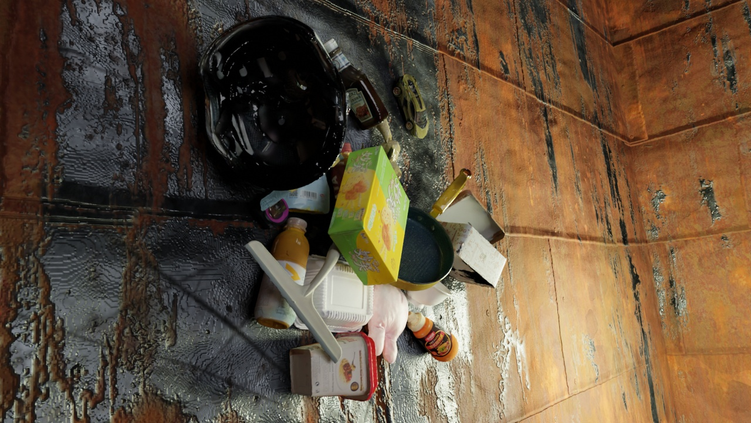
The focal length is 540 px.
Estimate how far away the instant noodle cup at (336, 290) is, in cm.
99.7
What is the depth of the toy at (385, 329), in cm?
107.9
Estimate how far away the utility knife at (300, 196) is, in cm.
96.1
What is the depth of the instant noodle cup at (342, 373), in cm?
92.7
